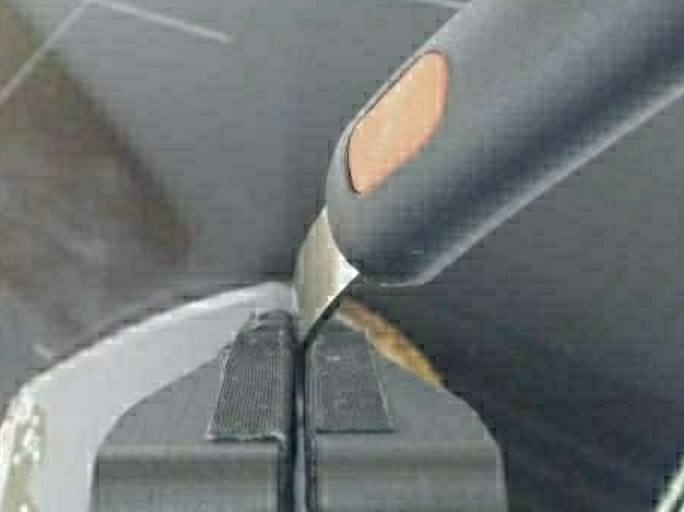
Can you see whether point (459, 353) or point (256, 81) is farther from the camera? point (256, 81)
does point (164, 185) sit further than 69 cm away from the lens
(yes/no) no
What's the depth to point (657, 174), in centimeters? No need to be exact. 34
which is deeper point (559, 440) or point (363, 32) point (363, 32)
